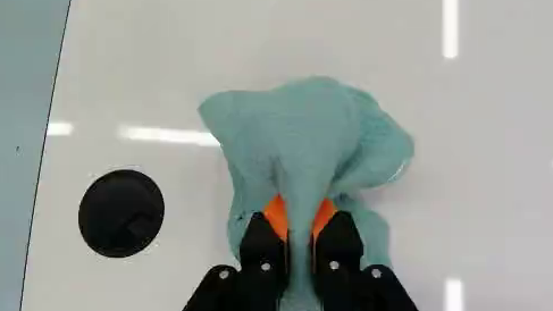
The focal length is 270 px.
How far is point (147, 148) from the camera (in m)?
0.291
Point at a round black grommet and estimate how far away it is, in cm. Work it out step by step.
Location: (122, 206)
Edges: (89, 245), (152, 182)
Size in the image = sqrt((152 - 89)^2 + (245 - 182)^2) = 89 px
Real size ≈ 9.1 cm
Distance from the camera = focal length * real size / size in the image = 270 * 9.1 / 89 = 27.6 cm
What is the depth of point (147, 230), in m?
0.278
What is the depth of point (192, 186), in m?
0.285
